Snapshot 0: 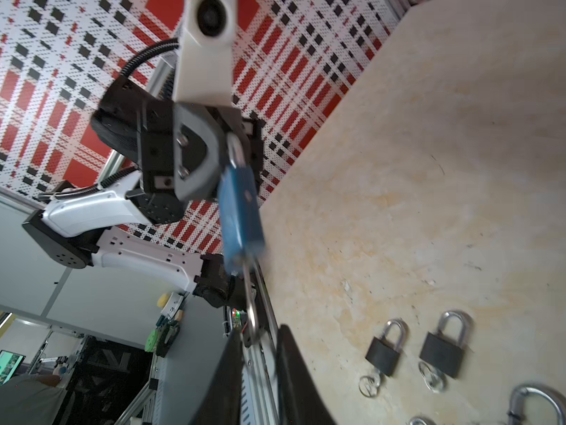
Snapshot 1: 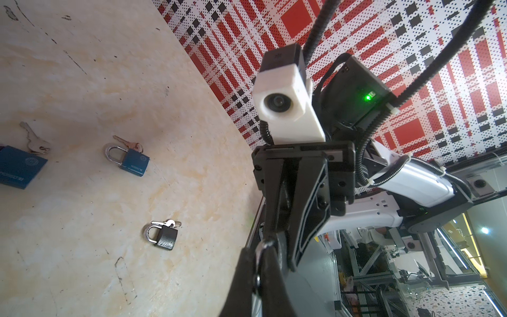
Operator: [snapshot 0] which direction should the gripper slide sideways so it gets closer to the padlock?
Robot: right
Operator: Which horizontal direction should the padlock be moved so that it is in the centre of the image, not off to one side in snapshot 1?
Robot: right
